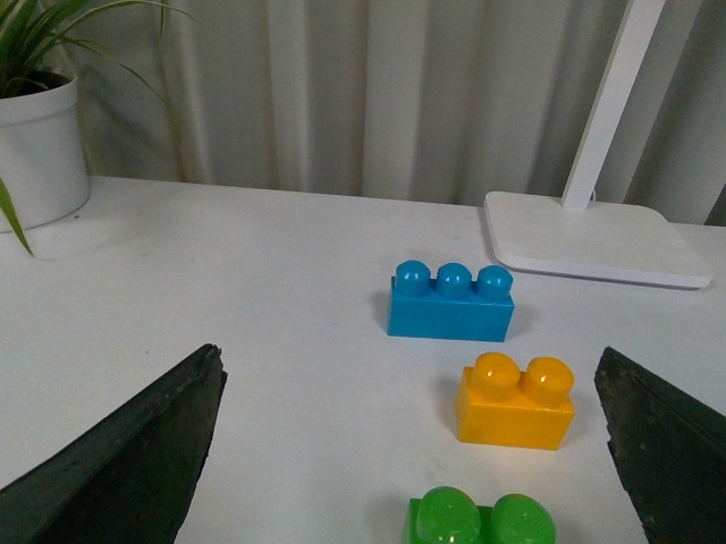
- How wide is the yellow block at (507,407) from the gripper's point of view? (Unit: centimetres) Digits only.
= 6.7
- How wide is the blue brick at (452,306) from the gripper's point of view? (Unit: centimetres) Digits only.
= 6.2
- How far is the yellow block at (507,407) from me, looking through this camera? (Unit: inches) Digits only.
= 10.5
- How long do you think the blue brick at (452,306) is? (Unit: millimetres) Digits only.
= 95
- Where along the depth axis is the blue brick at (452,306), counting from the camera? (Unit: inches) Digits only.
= 13.8
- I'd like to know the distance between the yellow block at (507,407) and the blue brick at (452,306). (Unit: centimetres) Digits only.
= 10.2
